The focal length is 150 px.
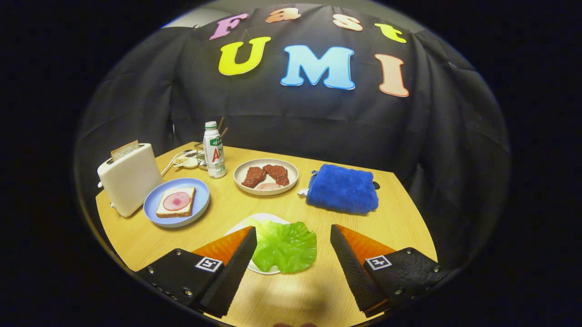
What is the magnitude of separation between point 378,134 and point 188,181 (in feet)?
2.342

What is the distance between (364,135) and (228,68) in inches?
28.48

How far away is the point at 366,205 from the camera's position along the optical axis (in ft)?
1.013

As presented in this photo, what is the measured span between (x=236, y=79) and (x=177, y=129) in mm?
674

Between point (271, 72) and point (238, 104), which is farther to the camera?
point (238, 104)

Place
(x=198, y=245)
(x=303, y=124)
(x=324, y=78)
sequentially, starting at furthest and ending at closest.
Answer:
(x=303, y=124)
(x=324, y=78)
(x=198, y=245)

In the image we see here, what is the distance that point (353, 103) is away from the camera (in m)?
0.488

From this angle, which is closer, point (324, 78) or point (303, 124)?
point (324, 78)

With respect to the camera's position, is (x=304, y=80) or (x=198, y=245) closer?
(x=198, y=245)

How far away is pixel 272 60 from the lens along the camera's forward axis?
16.97 inches

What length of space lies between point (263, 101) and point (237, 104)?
156mm

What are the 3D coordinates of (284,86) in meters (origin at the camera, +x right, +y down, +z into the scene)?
(-0.042, -0.392, 0.524)

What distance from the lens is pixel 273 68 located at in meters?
0.462

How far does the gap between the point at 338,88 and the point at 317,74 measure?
4.22 inches

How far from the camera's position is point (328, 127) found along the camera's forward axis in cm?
59.6

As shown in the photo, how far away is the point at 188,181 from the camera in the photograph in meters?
0.354

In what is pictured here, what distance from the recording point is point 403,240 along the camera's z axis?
21.9 cm

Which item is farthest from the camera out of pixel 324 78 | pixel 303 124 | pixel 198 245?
pixel 303 124

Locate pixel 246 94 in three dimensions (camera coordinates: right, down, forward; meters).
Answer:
(-0.231, -0.407, 0.592)

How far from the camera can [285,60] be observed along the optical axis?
0.427m

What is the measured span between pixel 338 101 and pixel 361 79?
142 millimetres

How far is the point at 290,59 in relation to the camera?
16.99 inches

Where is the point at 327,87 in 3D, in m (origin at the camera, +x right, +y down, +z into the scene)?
(0.124, -0.360, 0.480)
